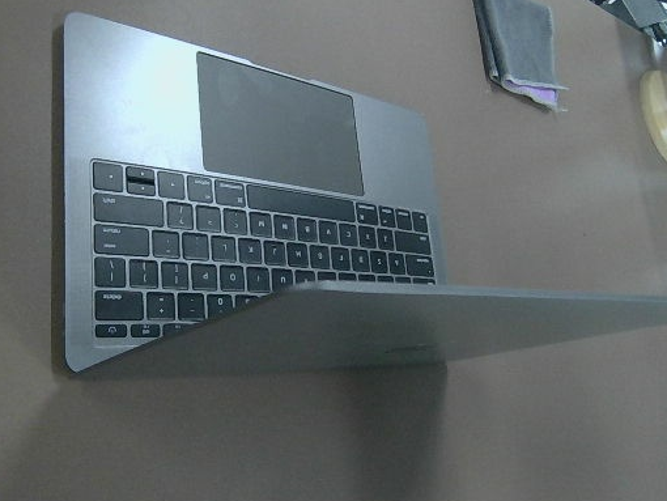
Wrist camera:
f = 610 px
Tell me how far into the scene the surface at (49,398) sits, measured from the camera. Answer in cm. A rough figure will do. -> 30 cm
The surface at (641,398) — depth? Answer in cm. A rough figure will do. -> 67 cm
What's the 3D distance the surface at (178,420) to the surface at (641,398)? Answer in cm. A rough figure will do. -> 54 cm
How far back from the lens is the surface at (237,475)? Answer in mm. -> 354 mm
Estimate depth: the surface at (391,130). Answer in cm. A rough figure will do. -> 51 cm
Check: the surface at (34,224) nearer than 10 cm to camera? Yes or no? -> no
